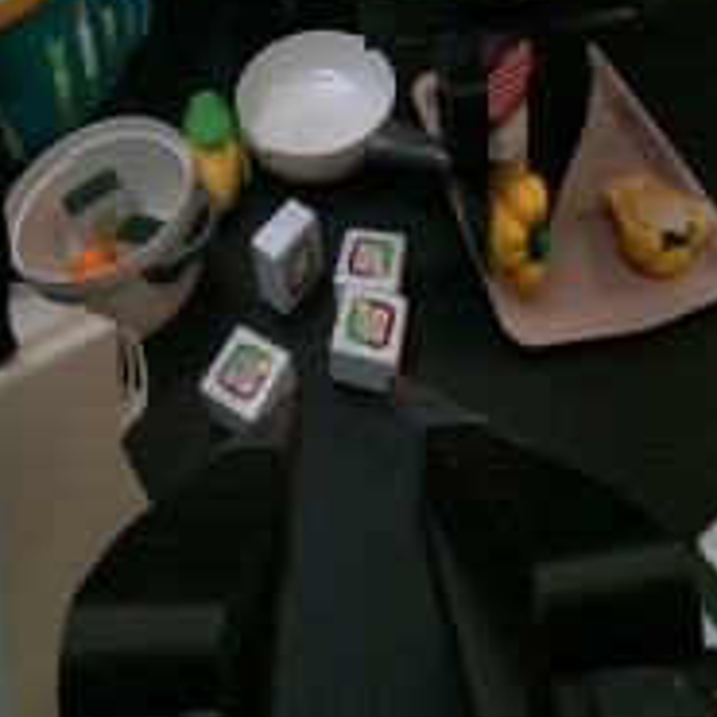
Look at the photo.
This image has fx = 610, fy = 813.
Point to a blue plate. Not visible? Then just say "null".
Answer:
null
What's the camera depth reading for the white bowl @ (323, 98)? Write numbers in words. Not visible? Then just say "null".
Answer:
Four hundred ninety millimetres
